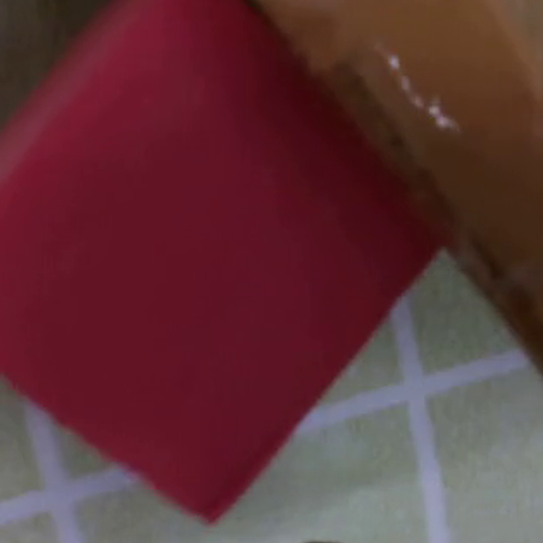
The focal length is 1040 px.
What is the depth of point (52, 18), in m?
0.12
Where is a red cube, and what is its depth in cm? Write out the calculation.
Position in the image: (168, 264)
Edge pixels: (43, 409), (311, 79)
Span in pixels = √((311 − 43)² + (409 − 79)²) = 425 px
Real span ≈ 3.6 cm
Distance from the camera = focal length × real span ÷ span in pixels = 1040 × 3.6 ÷ 425 = 8.8 cm
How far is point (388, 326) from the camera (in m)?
0.14
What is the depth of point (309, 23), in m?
0.08
